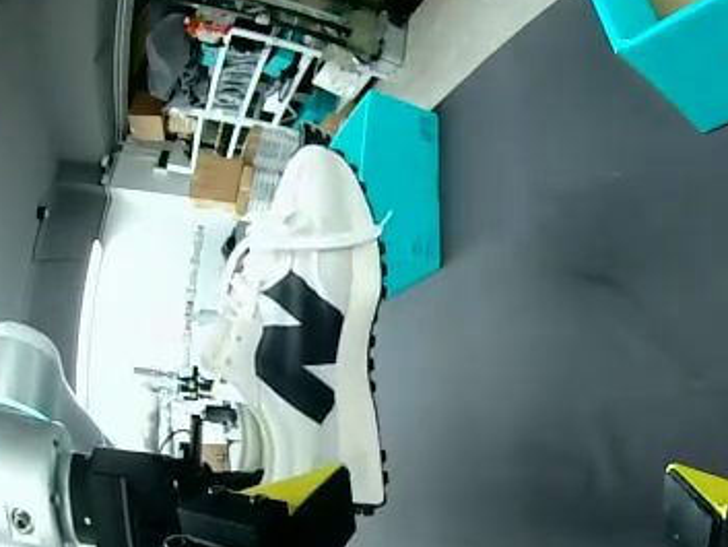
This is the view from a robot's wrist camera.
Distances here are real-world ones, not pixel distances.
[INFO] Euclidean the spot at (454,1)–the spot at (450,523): 307 centimeters
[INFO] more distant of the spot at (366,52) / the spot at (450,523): the spot at (366,52)
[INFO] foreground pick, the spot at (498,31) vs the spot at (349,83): the spot at (498,31)
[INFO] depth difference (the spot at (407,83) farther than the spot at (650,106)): 260 centimeters
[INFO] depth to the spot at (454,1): 258 centimeters
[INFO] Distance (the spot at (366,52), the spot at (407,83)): 46 centimeters
